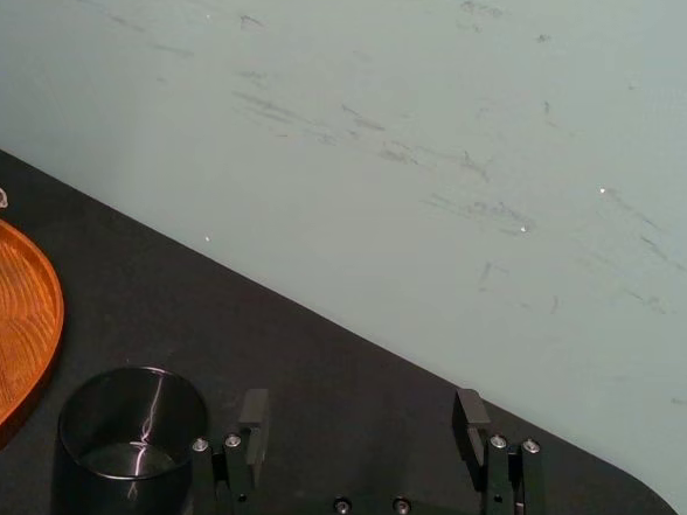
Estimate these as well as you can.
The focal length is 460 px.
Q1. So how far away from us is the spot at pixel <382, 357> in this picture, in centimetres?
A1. Approximately 41.3 centimetres.

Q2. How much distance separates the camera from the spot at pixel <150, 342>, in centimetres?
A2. Approximately 33.2 centimetres.

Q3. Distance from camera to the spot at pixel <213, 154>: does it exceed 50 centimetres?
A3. No.

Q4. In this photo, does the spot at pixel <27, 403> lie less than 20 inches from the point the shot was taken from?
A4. Yes.

